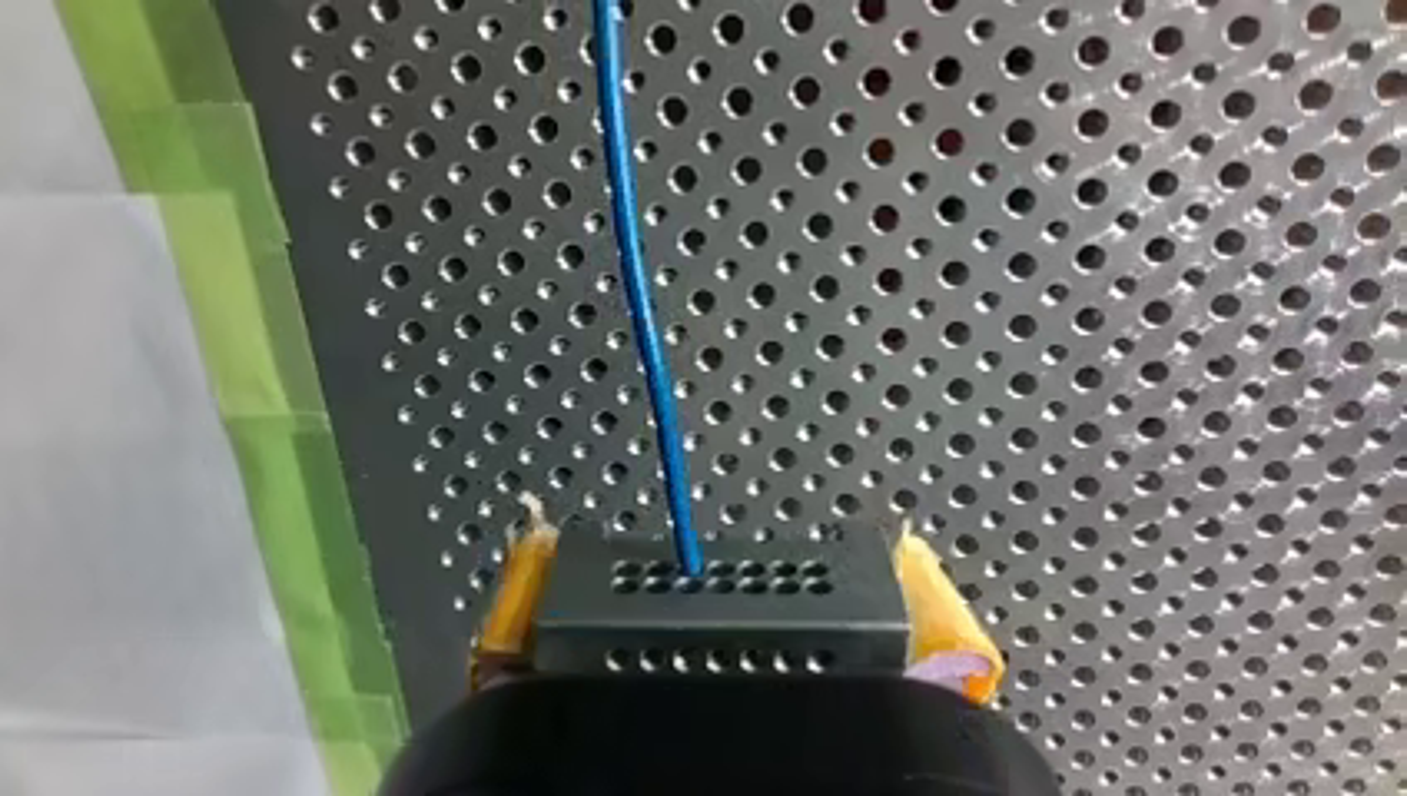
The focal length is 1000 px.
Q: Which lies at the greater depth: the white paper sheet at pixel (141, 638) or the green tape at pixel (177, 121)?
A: the white paper sheet
